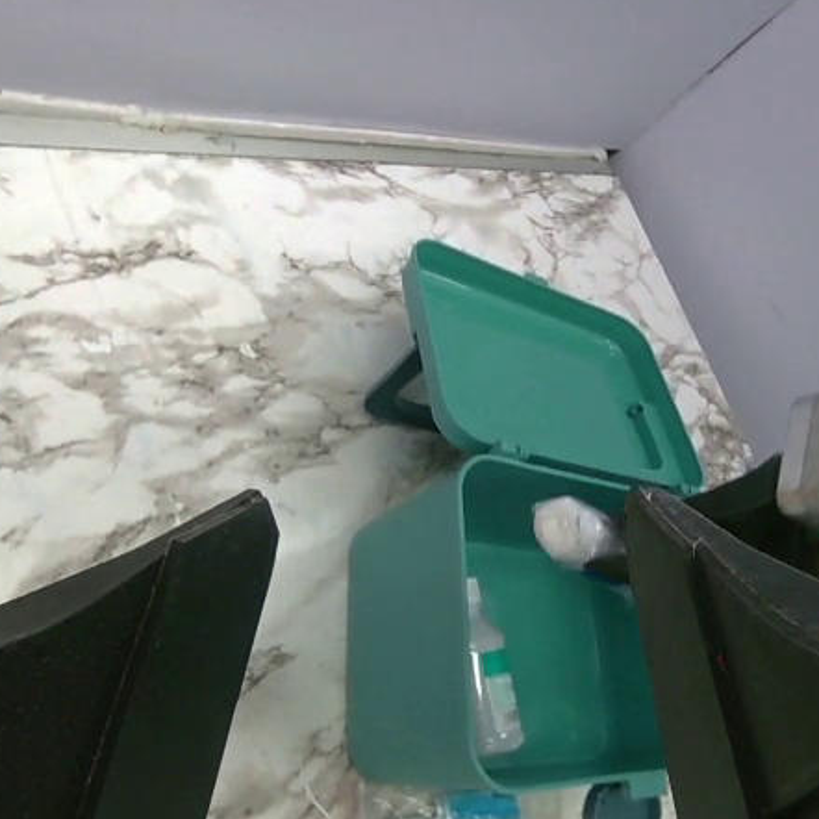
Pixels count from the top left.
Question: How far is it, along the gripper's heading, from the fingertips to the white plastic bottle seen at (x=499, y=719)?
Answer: 4.8 centimetres.

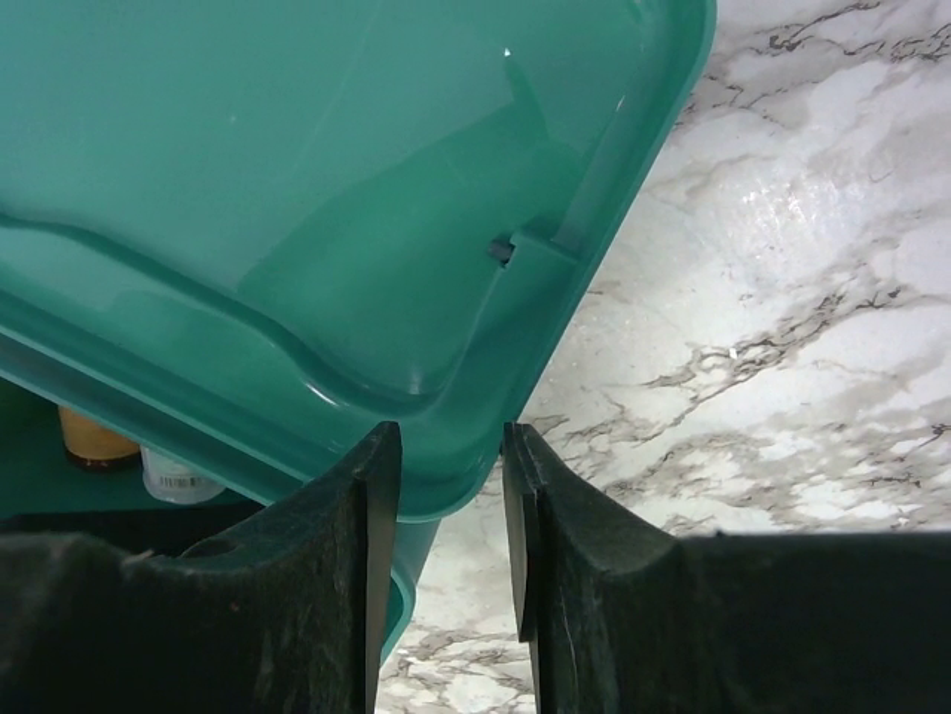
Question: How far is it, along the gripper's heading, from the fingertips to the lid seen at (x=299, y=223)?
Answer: 5.6 centimetres.

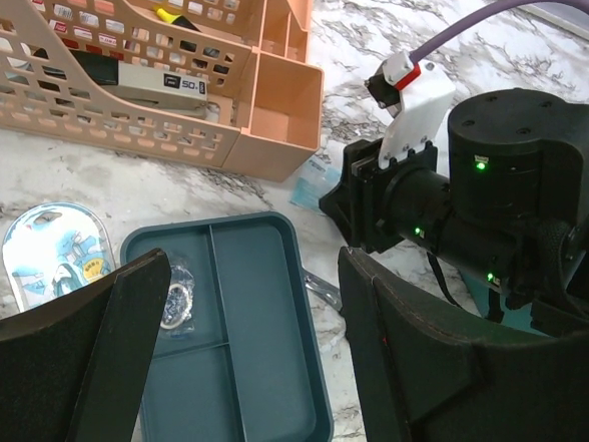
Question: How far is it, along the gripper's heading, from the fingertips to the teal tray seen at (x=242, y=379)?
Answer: 2.4 centimetres.

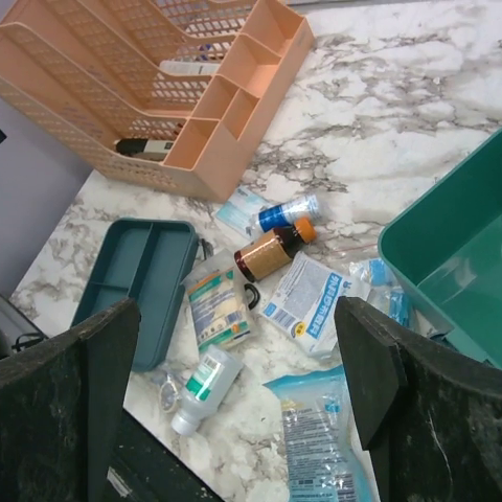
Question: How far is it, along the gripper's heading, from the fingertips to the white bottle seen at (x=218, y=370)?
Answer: 10.7 centimetres.

